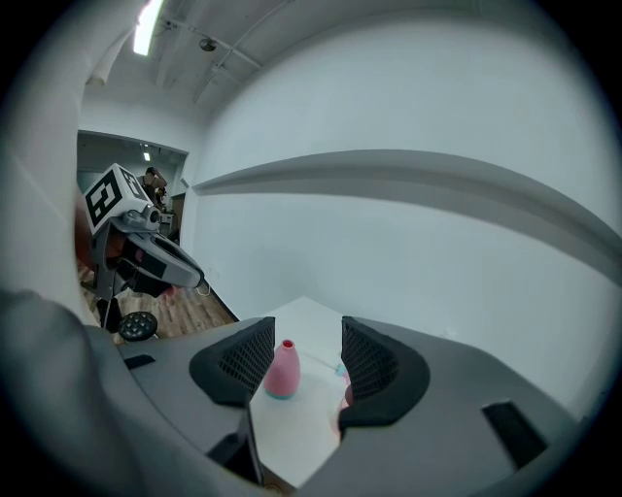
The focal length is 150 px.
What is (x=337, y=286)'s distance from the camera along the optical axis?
0.734 metres

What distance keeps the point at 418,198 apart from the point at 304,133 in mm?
662

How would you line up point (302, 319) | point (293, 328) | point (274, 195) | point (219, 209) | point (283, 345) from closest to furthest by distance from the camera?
1. point (283, 345)
2. point (293, 328)
3. point (302, 319)
4. point (274, 195)
5. point (219, 209)

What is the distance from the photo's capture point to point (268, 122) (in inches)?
35.57

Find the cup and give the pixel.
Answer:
(347, 396)

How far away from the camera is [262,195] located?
3.736 ft

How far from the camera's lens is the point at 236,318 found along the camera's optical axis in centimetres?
141.2

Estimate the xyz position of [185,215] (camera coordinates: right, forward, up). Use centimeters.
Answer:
(-249.0, 245.5, 61.8)

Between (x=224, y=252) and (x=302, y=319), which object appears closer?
(x=302, y=319)

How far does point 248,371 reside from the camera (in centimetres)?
6.9

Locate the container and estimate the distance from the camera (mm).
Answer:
(283,369), 241 mm

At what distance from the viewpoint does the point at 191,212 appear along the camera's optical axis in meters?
2.495

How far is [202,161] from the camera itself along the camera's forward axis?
6.463 feet

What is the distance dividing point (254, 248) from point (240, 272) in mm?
326

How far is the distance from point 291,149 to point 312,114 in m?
0.248

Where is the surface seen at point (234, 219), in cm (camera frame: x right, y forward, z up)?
(-75.0, 141.3, 26.3)

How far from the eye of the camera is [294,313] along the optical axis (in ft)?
2.021

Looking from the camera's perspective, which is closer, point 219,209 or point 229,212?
point 229,212

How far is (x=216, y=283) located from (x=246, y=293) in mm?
779
